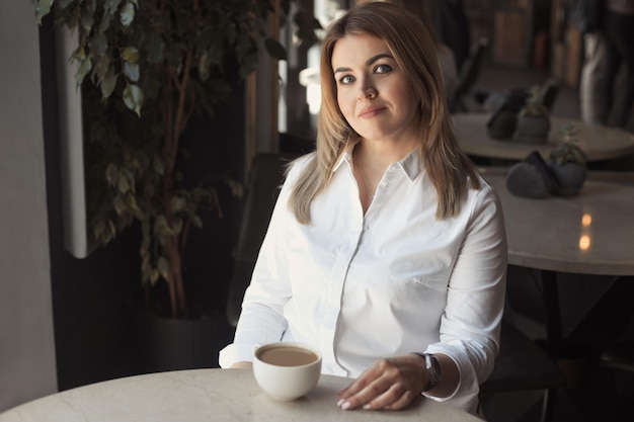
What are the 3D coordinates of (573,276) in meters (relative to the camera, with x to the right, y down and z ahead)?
(0.89, 0.23, 3.21)

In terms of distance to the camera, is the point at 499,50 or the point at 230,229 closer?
the point at 230,229

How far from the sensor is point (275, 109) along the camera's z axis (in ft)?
11.3

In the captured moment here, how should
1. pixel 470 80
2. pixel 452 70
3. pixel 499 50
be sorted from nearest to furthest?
pixel 452 70 → pixel 470 80 → pixel 499 50

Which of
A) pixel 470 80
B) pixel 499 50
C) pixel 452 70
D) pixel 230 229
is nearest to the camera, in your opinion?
pixel 230 229

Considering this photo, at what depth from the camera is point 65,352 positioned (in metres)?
2.86

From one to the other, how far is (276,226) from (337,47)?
1.23 ft

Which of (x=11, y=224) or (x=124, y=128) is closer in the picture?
(x=11, y=224)

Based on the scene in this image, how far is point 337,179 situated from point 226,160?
1.69m

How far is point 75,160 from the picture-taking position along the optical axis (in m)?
2.64

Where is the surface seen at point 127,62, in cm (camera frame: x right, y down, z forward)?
(-50, -39, 245)

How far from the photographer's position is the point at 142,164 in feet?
9.30

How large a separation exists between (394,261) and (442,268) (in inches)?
3.5

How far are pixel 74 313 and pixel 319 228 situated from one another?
1.36 metres

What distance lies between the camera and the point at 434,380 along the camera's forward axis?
1551 mm

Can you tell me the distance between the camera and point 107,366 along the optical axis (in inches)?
129

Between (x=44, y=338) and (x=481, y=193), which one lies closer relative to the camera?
(x=481, y=193)

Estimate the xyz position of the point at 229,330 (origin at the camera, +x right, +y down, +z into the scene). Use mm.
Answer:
(-307, 419, 3252)

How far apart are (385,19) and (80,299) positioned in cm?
165

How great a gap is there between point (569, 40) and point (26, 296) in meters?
8.90

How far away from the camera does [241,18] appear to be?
2.74m

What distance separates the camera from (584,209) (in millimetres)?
2648

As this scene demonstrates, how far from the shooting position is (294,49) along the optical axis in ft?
13.5
